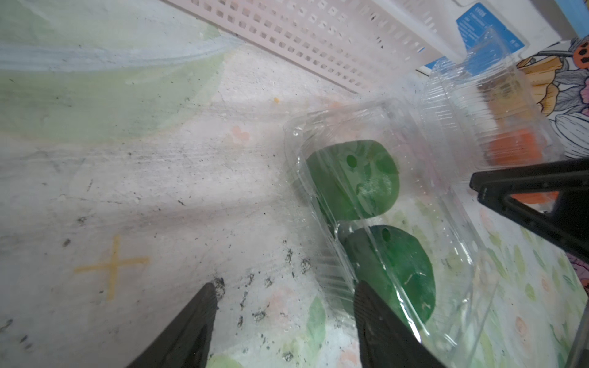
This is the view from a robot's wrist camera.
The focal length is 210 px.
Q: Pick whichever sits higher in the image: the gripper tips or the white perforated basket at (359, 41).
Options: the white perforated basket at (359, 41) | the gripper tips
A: the white perforated basket at (359, 41)
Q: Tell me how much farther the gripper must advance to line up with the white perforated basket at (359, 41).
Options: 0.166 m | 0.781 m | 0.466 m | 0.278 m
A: 0.166 m
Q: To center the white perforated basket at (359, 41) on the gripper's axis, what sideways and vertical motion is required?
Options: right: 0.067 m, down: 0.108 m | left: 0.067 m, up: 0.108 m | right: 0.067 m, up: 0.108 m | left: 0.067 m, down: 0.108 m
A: right: 0.067 m, up: 0.108 m
